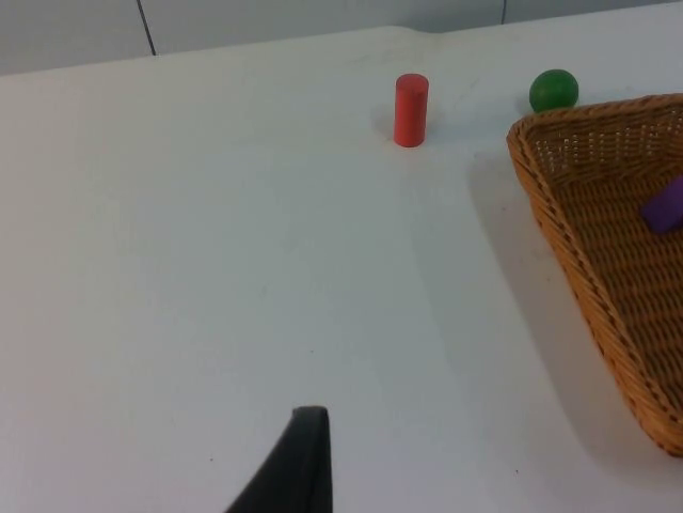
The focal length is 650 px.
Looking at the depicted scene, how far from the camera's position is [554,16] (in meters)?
0.811

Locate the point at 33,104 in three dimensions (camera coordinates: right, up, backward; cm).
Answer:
(-33.6, 17.7, -71.2)

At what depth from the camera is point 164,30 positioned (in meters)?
0.754

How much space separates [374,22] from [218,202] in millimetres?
333

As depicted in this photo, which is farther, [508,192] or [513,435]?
[508,192]

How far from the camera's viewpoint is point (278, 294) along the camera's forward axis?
519mm

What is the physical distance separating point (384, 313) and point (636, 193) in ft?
0.814

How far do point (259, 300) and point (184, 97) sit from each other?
30.2 cm

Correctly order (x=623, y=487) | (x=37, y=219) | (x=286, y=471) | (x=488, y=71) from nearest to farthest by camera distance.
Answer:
1. (x=286, y=471)
2. (x=623, y=487)
3. (x=37, y=219)
4. (x=488, y=71)

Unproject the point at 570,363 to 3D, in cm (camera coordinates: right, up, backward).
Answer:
(15.9, -6.7, -46.5)

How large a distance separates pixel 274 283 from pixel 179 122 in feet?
0.818

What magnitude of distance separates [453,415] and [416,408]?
2.5 cm

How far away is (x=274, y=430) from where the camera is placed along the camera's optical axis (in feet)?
1.447

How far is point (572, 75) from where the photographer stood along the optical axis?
0.639 meters

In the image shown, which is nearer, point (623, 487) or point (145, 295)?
point (623, 487)

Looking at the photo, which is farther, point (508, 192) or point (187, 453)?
point (508, 192)

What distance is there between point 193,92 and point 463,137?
0.972 ft

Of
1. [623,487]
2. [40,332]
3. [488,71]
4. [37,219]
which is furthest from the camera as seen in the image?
[488,71]

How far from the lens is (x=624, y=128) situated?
1.832 ft

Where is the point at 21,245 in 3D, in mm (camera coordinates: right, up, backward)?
(-278, 20, -567)

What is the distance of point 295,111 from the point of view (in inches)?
26.89

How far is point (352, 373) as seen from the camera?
0.467 m

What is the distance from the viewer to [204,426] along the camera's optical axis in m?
0.445
